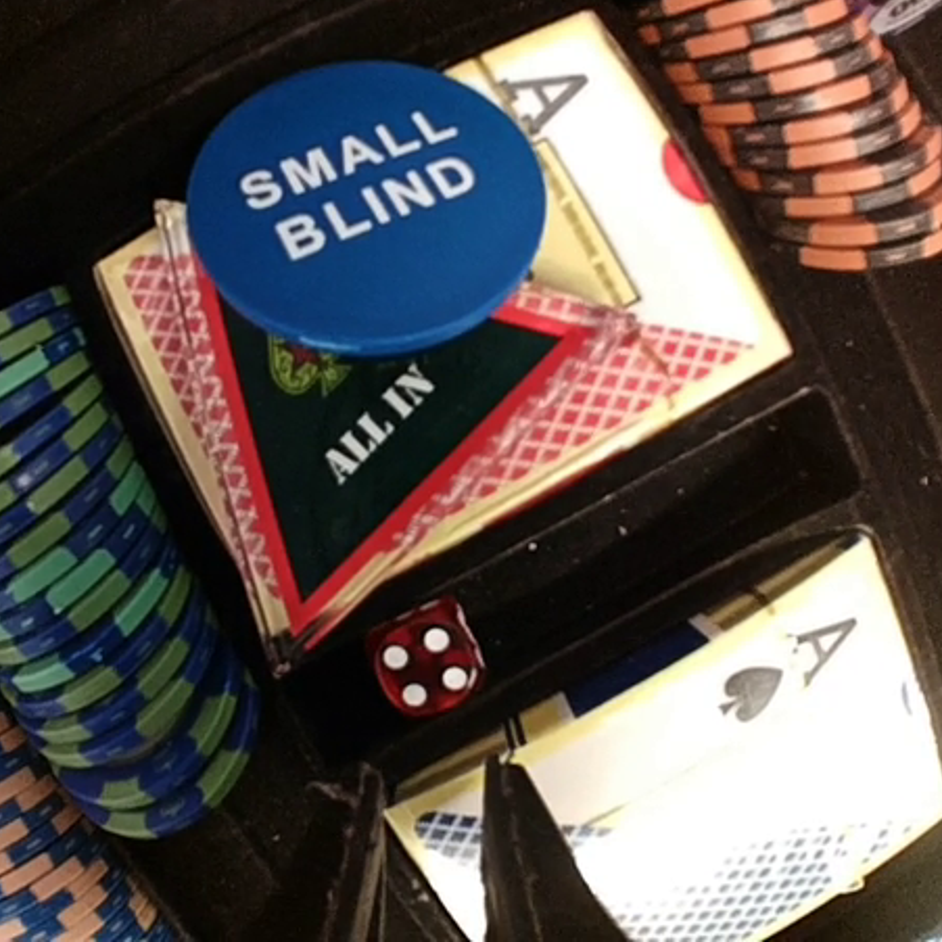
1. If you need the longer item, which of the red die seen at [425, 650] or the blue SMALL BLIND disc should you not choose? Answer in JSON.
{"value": "the red die"}
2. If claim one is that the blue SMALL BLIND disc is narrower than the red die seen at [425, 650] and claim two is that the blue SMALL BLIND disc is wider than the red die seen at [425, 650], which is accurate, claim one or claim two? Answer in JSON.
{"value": "claim two"}
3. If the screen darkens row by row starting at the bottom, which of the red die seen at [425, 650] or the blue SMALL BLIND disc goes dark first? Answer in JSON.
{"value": "the red die"}
